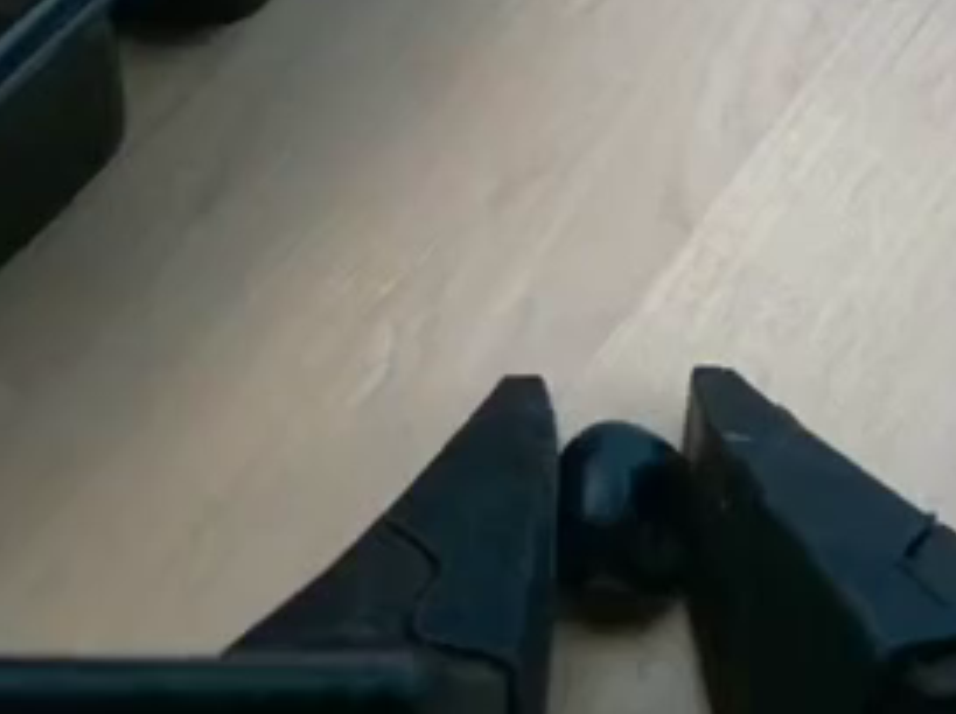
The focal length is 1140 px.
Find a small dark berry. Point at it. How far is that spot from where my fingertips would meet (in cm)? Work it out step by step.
Where the fingertips would meet: at (584, 437), depth: about 11.0 cm
Small dark berry: at (614, 523), depth: about 9.0 cm
Ahead = object depth - fingertip depth = 9.0 - 11.0 = -2.0 cm
Right of the fingertips: about 0.1 cm
Down from the fingertips: about 0.4 cm
Distance = sqrt(ahead^2 + right^2 + down^2) = sqrt((-2.0)^2 + 0.1^2 + 0.4^2) = 2.0 cm
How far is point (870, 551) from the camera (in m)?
0.069
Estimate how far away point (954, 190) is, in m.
0.106
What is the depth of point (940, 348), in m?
0.098
